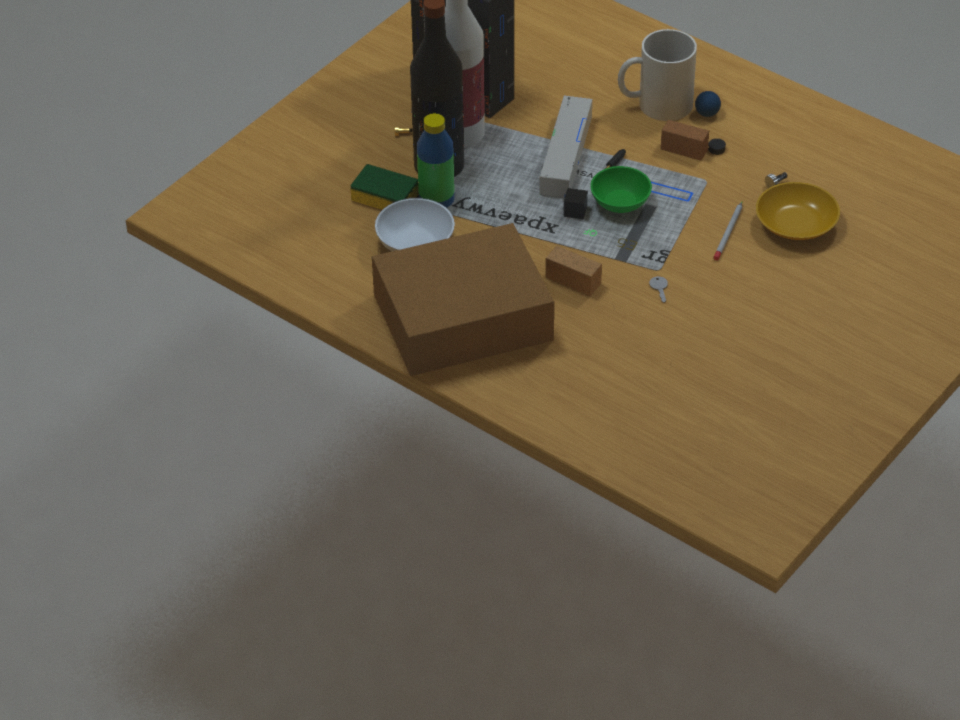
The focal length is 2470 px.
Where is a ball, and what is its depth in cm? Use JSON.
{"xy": [707, 103], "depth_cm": 376.1}
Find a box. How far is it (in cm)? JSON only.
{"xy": [684, 140], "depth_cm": 370.4}
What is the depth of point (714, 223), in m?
3.618
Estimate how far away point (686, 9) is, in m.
5.474
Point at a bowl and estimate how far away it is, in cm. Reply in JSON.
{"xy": [413, 223], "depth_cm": 361.7}
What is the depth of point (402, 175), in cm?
365.6
